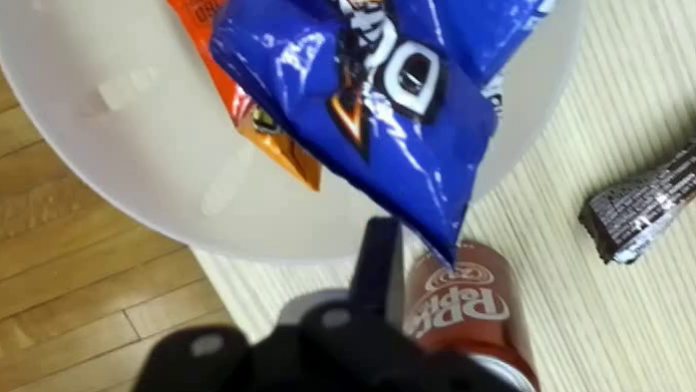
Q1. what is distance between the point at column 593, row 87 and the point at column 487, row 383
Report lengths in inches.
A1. 10.4 inches

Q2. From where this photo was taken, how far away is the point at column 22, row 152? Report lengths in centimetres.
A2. 114.5 centimetres

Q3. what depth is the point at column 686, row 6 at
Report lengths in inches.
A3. 12.2 inches

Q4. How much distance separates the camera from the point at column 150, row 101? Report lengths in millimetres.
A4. 309 millimetres

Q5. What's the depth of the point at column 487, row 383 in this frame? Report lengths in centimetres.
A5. 9.2 centimetres

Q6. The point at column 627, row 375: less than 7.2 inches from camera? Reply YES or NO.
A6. NO

